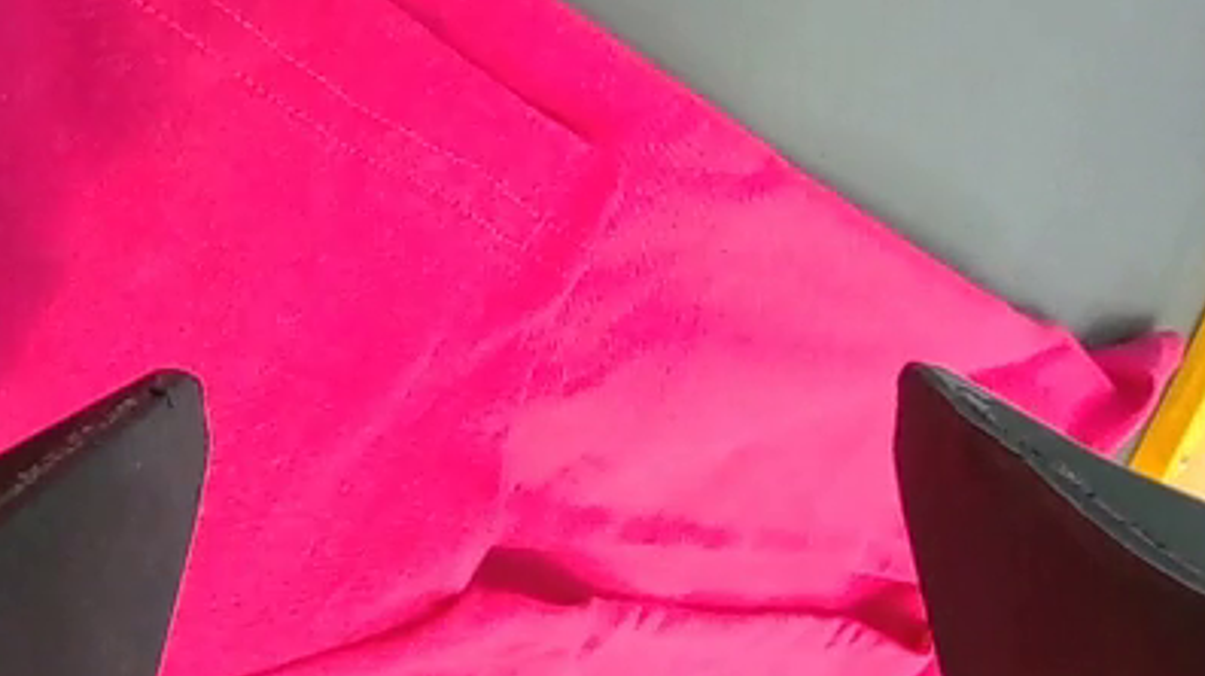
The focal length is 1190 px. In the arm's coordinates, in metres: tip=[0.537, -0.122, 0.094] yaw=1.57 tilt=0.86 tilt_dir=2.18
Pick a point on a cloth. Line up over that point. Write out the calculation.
Cloth: pixel (153, 117)
Where the gripper would land: (284, 252)
Gap right in the picture ≈ -0.019 m
Gap up in the picture ≈ 0.027 m
Picture right, in the arm's axes = (cos(yaw), sin(yaw)) = (cos(1.57), sin(1.57)) = (0.001, 1.000)
Picture up, in the arm's axes = (-sin(yaw), cos(yaw)) = (-1.000, 0.001)
Move = gap right × picture right + gap up × picture up = -0.019 × (0.001, 1.000) + 0.027 × (-1.000, 0.001) = (-0.027, -0.019) m
Target = tip + move = (0.537, -0.122) + (-0.027, -0.019) = (0.510, -0.141) m
Length of the move = √((-0.027)² + (-0.019)²) = 0.033 m
Lined up already (within 0.02 m)? 0.033 ≥ 0.02, so no
